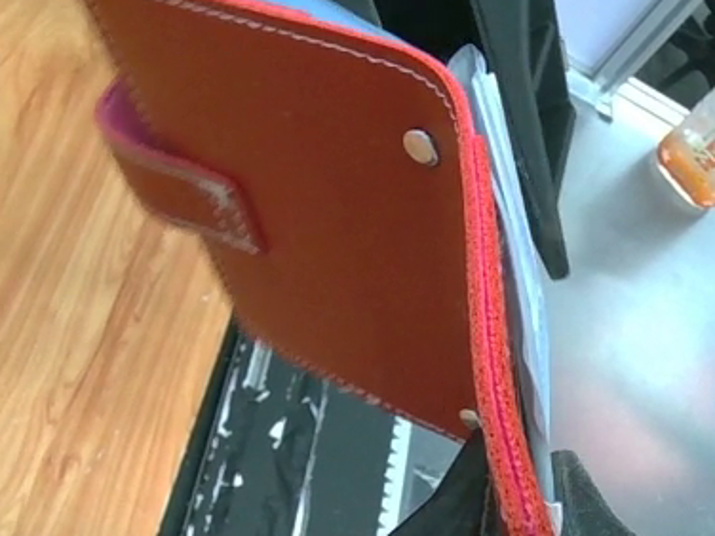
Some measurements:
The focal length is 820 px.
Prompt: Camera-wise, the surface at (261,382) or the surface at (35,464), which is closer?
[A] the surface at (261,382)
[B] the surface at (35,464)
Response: B

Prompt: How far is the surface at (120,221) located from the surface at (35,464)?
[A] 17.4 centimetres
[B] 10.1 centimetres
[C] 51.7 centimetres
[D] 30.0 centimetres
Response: A

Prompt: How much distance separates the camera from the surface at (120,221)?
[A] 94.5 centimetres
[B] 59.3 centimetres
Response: B

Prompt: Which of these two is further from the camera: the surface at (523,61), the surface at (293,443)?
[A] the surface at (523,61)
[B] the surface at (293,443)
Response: B

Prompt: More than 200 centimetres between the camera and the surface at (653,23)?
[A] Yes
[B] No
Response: B

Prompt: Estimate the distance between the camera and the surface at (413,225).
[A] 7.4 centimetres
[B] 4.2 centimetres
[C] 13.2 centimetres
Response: C

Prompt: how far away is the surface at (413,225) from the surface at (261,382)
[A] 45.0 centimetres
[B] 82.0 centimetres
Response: A

